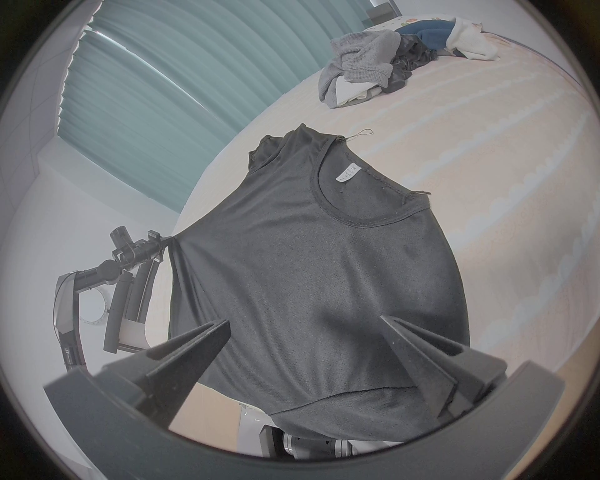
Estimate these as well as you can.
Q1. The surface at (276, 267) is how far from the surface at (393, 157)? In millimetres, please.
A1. Roughly 194mm.

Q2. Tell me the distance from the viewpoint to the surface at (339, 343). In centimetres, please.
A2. The depth is 11.7cm.

